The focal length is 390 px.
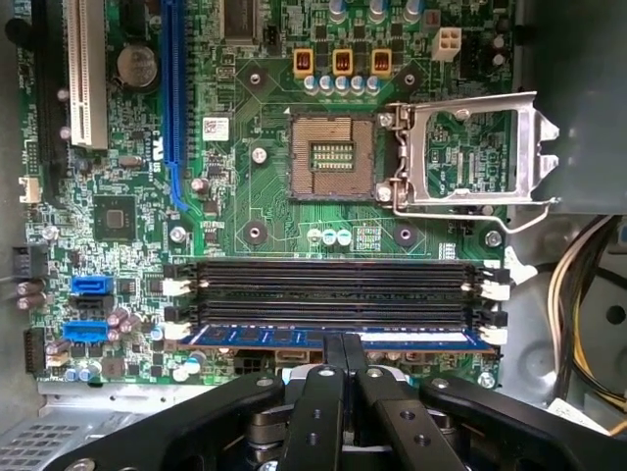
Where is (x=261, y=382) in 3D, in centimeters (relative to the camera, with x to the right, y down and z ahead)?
(-1.5, 4.1, 11.1)

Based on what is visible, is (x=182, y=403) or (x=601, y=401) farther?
(x=601, y=401)

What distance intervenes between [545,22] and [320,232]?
140 millimetres

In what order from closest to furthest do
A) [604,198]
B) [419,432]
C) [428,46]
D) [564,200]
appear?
[419,432] → [604,198] → [564,200] → [428,46]

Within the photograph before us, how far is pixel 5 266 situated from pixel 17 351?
45 mm

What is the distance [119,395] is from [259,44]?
20.1cm

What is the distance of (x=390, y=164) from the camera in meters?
0.188

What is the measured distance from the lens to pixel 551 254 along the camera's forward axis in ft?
0.650

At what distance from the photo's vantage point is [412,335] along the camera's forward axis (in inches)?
7.03

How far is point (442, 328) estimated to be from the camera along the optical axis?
0.610ft

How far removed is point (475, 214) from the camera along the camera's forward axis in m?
0.183

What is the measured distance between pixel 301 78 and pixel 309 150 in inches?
1.37

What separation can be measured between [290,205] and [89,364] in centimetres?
13.5

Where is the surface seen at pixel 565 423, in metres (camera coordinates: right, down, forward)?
(0.057, 0.042, 0.087)

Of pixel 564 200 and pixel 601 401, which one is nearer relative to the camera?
pixel 564 200

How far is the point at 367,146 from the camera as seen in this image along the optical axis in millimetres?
187

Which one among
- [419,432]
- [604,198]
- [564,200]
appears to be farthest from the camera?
[564,200]

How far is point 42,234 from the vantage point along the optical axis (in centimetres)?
19.5

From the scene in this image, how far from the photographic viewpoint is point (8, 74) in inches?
7.37

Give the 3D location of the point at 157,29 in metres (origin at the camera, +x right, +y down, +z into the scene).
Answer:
(-0.075, -0.101, 0.184)

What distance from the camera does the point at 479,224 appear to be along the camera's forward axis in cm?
19.0

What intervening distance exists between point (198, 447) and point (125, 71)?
0.565 feet

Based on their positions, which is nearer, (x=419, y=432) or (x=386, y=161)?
(x=419, y=432)
